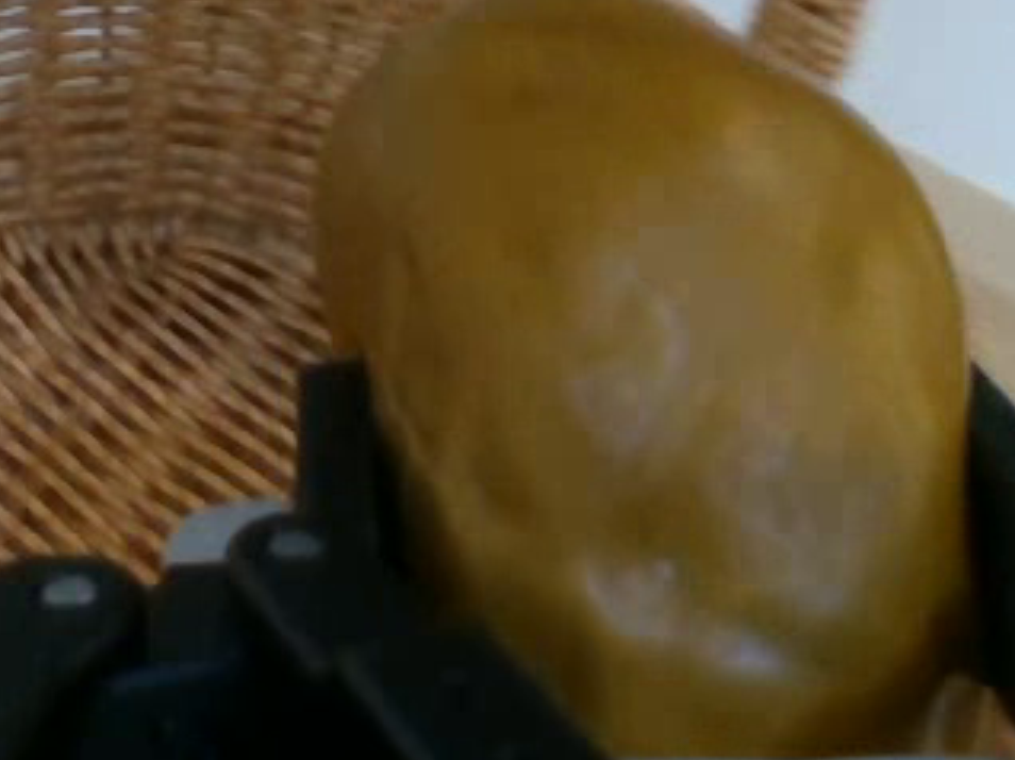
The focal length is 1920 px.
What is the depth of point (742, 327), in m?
0.15
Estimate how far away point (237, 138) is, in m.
0.37
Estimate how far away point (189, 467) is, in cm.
34.4
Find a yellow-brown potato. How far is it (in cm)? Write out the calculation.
Position in the image: (639, 285)
Edge pixels: (373, 374), (964, 366)
Size in pixels = √((964 - 373)² + (374 - 366)²) = 591 px
Physical size ≈ 5.0 cm
Distance = focal length · physical size / size in pixels = 1920 · 5.0 / 591 = 16.2 cm
